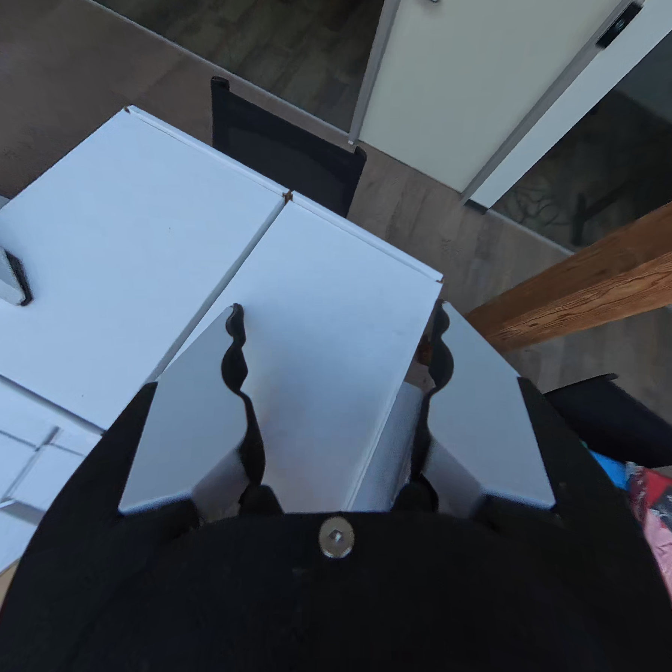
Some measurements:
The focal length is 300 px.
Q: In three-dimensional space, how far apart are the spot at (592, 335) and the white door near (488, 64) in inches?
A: Straight line: 75.2 inches.
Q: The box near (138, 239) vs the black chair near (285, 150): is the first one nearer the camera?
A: Yep
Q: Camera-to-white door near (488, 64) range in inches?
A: Estimated at 61.1 inches.
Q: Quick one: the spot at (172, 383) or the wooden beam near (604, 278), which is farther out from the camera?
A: Farther: the wooden beam near (604, 278)
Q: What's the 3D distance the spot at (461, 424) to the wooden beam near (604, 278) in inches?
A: The distance is about 40.2 inches.
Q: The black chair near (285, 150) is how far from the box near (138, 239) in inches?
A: I'd say 33.8 inches.
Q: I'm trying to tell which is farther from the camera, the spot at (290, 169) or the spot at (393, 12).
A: The spot at (393, 12), it's more distant.
